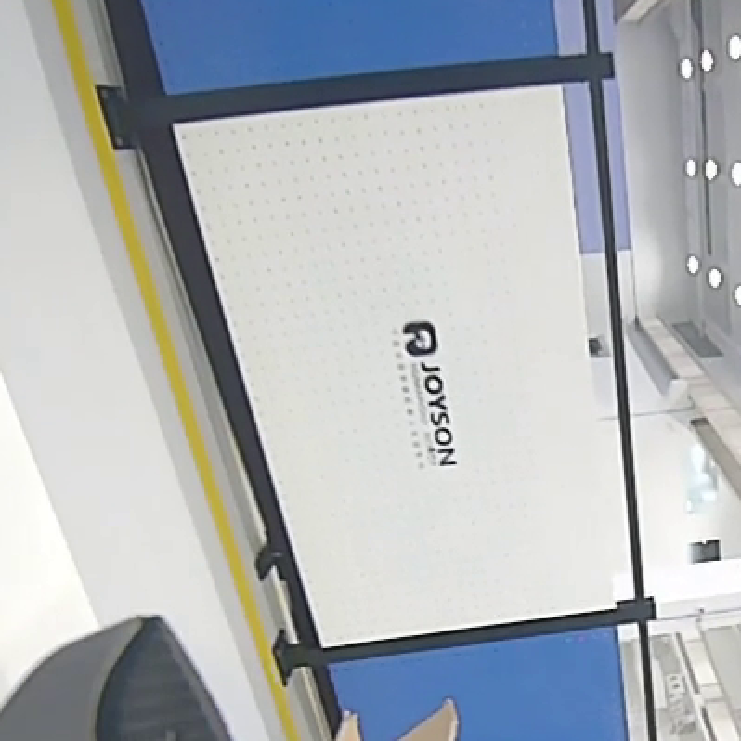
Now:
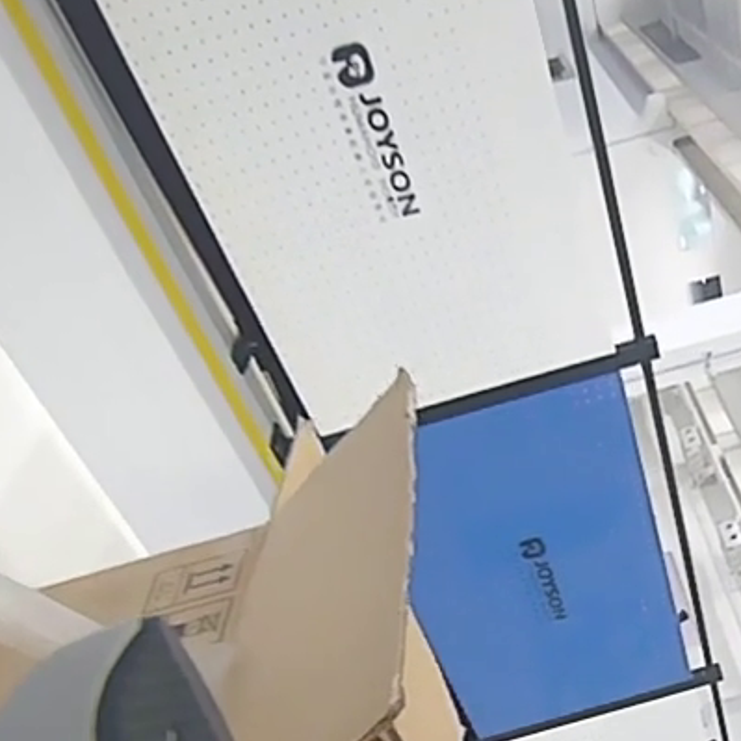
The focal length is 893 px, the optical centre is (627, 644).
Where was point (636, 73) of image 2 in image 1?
[664, 360]
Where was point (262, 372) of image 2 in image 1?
[280, 581]
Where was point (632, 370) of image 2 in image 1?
[628, 626]
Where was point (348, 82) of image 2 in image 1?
[413, 351]
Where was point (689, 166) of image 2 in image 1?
[702, 443]
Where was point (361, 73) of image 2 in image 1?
[426, 345]
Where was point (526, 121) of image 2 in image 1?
[565, 403]
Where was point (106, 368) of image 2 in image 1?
[144, 563]
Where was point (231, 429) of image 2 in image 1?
[244, 630]
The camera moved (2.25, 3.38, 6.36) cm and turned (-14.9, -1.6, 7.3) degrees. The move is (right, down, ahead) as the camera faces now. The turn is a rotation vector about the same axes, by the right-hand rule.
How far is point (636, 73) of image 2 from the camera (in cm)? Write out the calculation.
Match in image 1: (664, 360)
Lens distortion: too large to triangulate
Depth by eye ≈ 856.4 cm
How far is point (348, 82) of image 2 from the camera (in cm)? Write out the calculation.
Match in image 1: (413, 351)
Lens distortion: too large to triangulate
Depth by eye ≈ 209.6 cm
